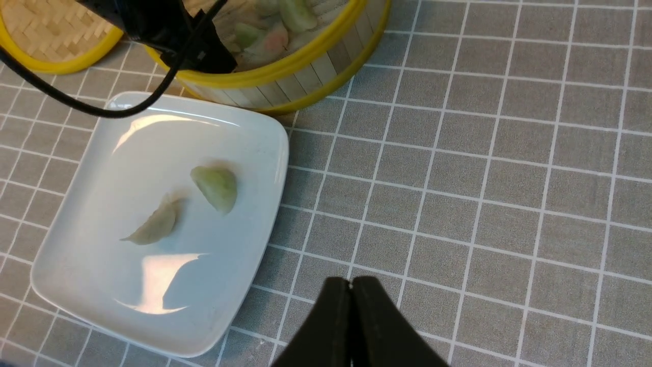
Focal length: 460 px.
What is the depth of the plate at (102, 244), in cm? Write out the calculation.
Physical size ≈ 24.0 cm
Edge pixels: (114, 335), (218, 105)
Apparent size = √((218 - 114)² + (335 - 105)²) = 252 px
Distance = focal length · physical size / apparent size = 460 · 24.0 / 252 = 43.8 cm
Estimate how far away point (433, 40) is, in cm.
44.8
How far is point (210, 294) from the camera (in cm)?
42.4
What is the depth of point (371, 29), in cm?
43.9
